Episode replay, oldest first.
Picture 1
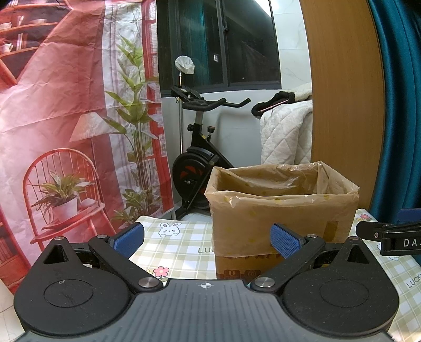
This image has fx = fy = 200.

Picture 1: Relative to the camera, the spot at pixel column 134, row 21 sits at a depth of 84.7 centimeters.
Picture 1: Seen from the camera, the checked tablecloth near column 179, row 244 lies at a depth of 56.7 centimeters.
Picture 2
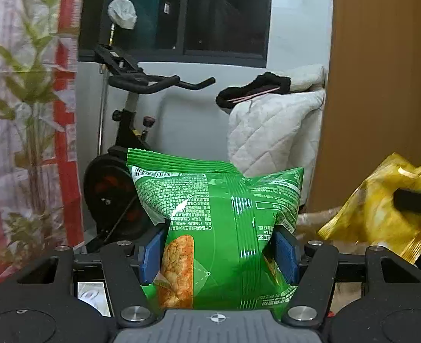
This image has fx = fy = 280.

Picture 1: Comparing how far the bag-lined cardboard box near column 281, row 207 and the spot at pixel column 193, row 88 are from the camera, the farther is the spot at pixel column 193, row 88.
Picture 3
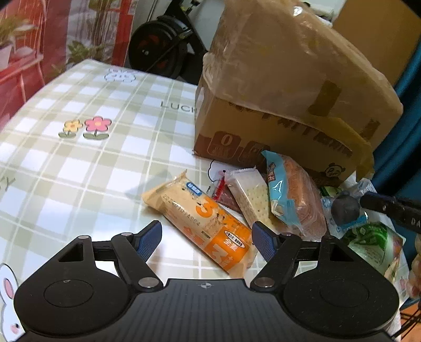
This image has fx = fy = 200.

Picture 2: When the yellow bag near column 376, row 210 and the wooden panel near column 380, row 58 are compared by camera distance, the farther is the wooden panel.
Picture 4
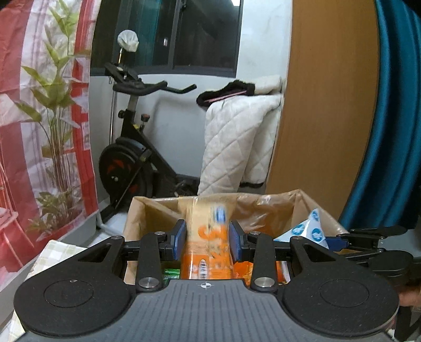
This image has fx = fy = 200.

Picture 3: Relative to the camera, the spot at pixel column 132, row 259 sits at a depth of 7.4 centimeters.
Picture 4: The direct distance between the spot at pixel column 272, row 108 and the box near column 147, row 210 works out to 67.2 centimeters.
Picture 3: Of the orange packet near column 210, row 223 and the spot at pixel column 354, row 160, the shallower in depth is the orange packet near column 210, row 223.
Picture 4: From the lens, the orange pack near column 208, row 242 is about 13.8 centimeters away.
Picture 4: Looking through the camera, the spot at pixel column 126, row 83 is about 89.8 centimeters away.
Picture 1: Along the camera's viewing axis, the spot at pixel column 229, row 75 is 156.3 centimeters out.
